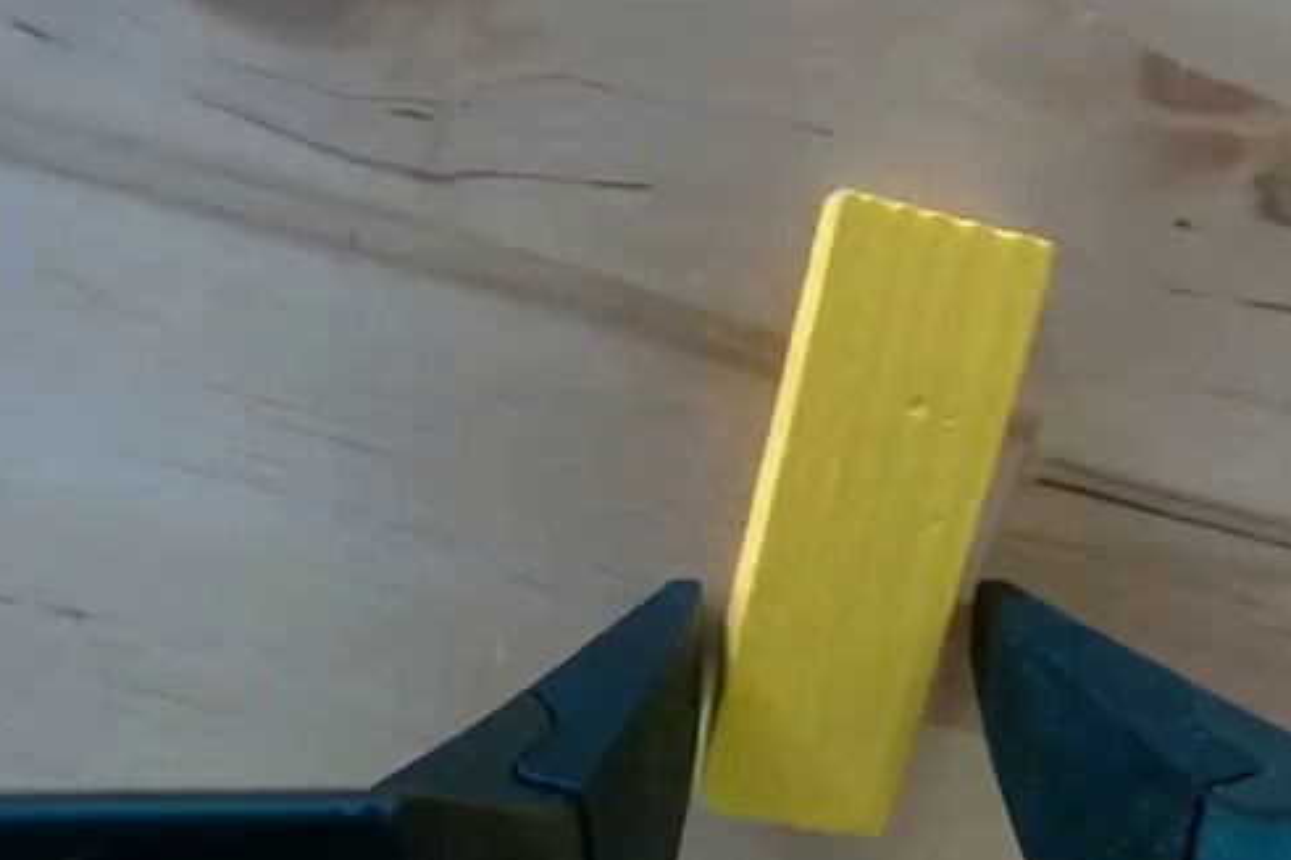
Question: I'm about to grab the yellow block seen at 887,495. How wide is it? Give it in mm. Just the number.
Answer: 26

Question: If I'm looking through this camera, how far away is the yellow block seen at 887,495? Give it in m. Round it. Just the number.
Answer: 0.10

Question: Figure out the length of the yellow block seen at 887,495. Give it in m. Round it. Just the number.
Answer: 0.07

